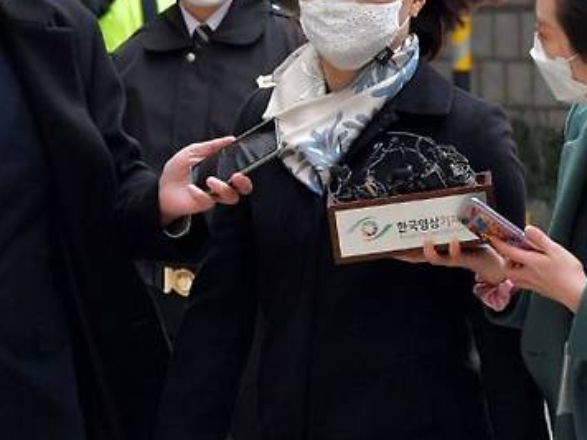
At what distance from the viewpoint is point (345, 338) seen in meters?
7.37

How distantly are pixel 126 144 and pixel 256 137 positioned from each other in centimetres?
55

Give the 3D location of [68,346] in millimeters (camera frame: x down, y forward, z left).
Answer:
(247, 7900, 437)

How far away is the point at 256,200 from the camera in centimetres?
757

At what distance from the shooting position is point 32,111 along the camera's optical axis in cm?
774

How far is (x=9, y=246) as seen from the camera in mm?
7668

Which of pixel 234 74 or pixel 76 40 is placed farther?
pixel 234 74

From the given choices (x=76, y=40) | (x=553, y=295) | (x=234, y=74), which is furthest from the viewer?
(x=234, y=74)

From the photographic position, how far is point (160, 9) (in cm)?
1342

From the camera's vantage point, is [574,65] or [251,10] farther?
[251,10]

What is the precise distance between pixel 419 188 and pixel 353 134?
0.35m

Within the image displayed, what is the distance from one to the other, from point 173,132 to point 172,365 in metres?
3.00

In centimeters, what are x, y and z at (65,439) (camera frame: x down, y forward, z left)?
(42, 786, 44)

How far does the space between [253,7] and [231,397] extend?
3525 mm

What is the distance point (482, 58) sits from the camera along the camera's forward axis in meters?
26.4

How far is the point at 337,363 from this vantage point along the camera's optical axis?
291 inches

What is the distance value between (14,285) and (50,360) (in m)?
0.22

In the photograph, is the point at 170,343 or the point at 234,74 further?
the point at 234,74

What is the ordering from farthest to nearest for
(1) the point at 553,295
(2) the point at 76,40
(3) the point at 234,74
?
(3) the point at 234,74 > (2) the point at 76,40 > (1) the point at 553,295

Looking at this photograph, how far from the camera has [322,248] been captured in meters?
7.40

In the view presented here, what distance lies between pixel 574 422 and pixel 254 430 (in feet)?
4.13

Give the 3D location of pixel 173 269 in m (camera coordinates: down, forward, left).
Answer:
(0.13, 10.67, 0.31)

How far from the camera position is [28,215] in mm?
7717
